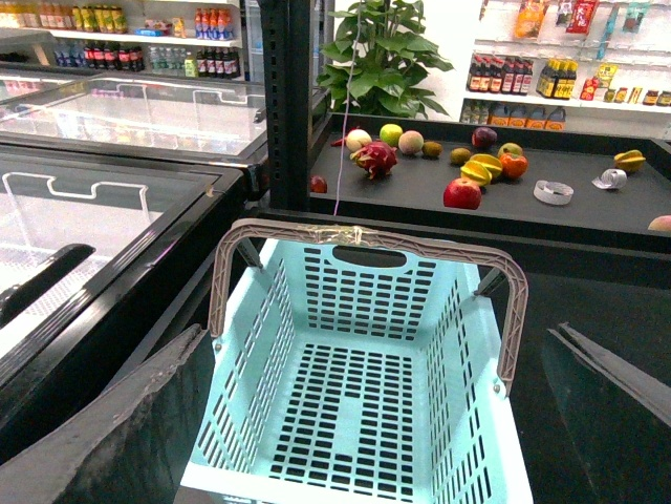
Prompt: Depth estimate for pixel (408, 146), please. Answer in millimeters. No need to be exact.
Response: 1473 mm

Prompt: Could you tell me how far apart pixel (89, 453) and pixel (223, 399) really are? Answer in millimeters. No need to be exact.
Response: 388 mm

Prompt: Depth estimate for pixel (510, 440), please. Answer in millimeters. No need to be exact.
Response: 355 mm

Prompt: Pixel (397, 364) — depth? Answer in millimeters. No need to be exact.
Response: 674 mm

